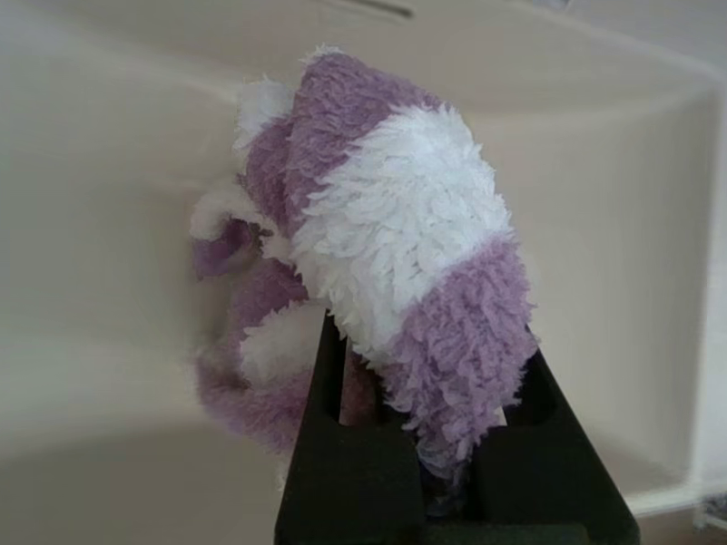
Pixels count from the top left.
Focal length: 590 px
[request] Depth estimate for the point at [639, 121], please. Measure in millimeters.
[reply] 477
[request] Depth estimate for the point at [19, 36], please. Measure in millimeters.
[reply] 344
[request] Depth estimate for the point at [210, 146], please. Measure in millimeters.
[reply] 402
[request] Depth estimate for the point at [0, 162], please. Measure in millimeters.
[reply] 342
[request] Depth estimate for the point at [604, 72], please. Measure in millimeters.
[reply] 455
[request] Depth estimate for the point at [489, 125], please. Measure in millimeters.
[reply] 487
